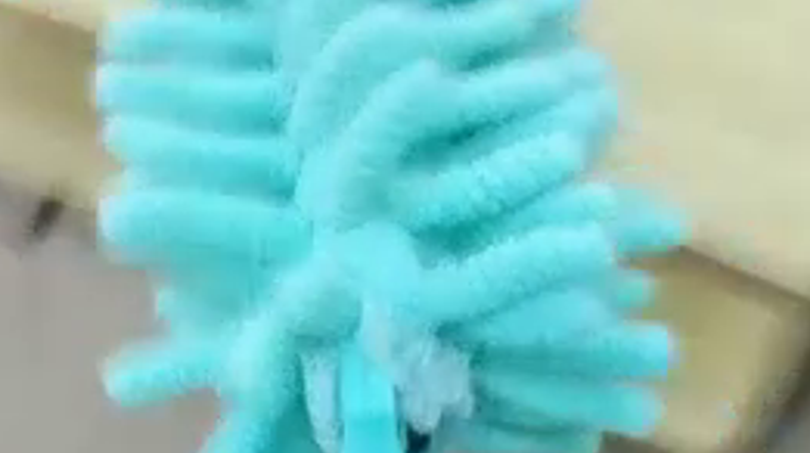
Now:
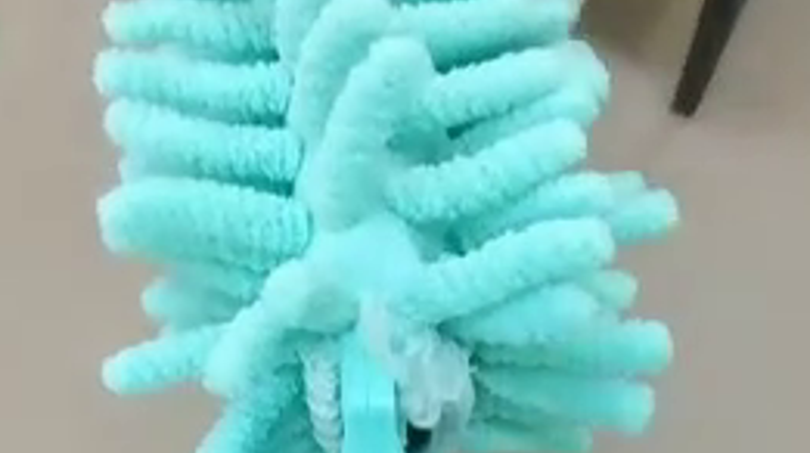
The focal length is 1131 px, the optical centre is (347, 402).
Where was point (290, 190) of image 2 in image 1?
moved
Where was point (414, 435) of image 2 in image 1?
on the gripper
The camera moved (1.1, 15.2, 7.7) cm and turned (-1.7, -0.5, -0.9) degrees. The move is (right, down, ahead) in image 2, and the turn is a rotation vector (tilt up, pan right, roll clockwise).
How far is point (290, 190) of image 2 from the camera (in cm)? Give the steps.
Match in image 1: it moved, so can't triangulate
Estimated depth ≈ 16.1 cm
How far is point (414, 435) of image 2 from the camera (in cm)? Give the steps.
Match in image 1: it moves with the camera, so can't triangulate
Estimated depth ≈ 15.9 cm
